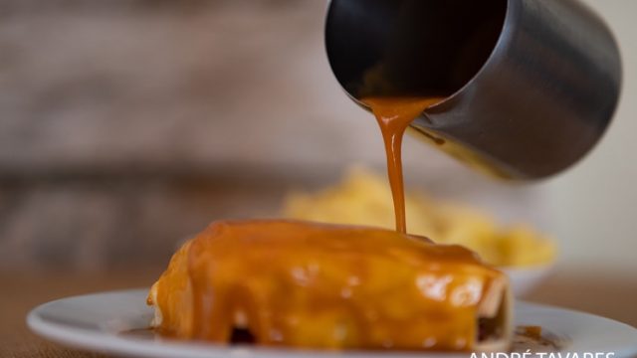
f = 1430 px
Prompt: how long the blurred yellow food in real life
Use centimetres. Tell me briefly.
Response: close to 14.9cm

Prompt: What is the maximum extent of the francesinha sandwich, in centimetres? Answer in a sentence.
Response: I'd say 11.6cm.

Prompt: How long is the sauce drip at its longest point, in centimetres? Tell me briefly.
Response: Roughly 5.3cm at its longest.

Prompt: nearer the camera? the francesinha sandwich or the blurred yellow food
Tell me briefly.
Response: Should be the francesinha sandwich.

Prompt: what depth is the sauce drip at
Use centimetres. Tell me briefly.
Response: Estimated at 56.9cm.

